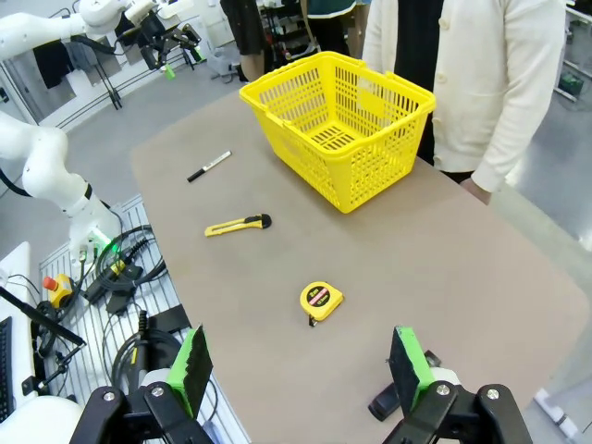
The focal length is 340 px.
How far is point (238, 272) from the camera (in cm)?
62.4
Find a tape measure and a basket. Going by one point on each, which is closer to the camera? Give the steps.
Tape measure: at (321, 298), depth ≈ 53.2 cm
Basket: at (344, 122), depth ≈ 81.9 cm
Compare the depths: 53.2 < 81.9
Answer: tape measure
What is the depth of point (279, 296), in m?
0.575
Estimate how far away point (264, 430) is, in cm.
43.6
